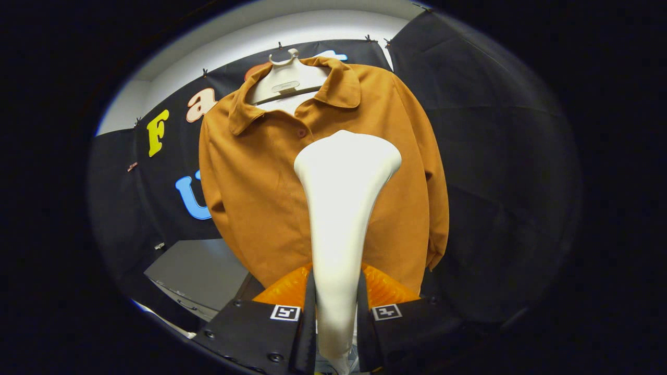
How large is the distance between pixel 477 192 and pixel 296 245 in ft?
2.162

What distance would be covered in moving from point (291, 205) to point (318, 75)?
266 mm

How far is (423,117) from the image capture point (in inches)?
9.51

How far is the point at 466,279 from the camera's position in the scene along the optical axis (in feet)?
1.691

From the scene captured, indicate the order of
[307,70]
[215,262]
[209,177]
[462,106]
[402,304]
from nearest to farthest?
1. [402,304]
2. [307,70]
3. [209,177]
4. [215,262]
5. [462,106]

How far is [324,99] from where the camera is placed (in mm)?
212

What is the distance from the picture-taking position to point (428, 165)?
0.256m

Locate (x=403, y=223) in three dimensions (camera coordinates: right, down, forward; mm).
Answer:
(113, 58, 274)

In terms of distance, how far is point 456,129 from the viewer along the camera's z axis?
20.61 inches

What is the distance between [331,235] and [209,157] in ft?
1.000

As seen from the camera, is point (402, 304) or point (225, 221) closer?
point (402, 304)

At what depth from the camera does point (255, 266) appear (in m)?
0.285

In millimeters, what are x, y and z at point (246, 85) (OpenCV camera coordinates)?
(-156, -214, 200)

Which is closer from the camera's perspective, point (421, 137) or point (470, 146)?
point (421, 137)

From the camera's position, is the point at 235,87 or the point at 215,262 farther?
the point at 235,87

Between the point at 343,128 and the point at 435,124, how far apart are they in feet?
2.052

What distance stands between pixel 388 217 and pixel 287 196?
17.1 cm

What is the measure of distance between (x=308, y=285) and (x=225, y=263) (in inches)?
14.46

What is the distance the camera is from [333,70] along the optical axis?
0.632 feet

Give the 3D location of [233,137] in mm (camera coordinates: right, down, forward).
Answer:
(-180, -113, 240)

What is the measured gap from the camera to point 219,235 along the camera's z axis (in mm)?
812

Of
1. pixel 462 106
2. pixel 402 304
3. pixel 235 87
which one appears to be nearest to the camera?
pixel 402 304

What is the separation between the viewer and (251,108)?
8.12 inches
